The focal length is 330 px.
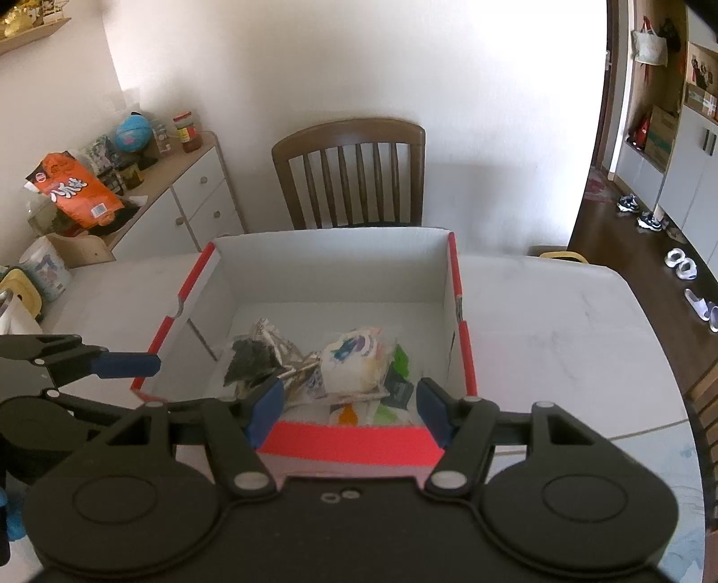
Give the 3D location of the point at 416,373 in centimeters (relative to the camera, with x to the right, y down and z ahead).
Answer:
(6.8, 7.1, 34.2)

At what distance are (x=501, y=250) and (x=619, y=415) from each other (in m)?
1.03

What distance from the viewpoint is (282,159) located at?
887 millimetres

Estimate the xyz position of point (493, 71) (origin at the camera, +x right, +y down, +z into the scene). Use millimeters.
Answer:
(404, -672, 715)

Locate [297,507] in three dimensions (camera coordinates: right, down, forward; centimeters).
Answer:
(-0.9, 3.5, 5.0)

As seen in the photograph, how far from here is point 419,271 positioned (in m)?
0.37

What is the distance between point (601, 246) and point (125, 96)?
246.8 cm

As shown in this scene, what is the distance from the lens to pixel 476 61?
70.5 centimetres

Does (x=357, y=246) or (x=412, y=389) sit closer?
(x=412, y=389)

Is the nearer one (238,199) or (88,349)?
(88,349)

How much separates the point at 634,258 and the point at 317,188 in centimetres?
186.3

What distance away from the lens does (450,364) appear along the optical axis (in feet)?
1.02

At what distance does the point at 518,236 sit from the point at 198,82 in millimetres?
1257

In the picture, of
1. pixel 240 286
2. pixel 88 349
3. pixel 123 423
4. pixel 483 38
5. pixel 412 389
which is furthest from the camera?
pixel 483 38

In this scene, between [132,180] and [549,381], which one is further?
[132,180]

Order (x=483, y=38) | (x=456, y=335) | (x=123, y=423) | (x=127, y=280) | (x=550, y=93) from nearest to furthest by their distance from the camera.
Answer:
(x=123, y=423), (x=456, y=335), (x=127, y=280), (x=483, y=38), (x=550, y=93)

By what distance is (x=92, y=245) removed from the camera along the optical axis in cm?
56.2

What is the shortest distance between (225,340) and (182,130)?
2.826 ft

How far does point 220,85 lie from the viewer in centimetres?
82.9

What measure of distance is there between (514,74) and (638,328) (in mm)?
799

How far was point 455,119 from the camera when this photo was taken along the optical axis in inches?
33.65

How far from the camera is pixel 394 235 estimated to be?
33.8 centimetres

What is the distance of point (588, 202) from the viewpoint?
6.124 ft
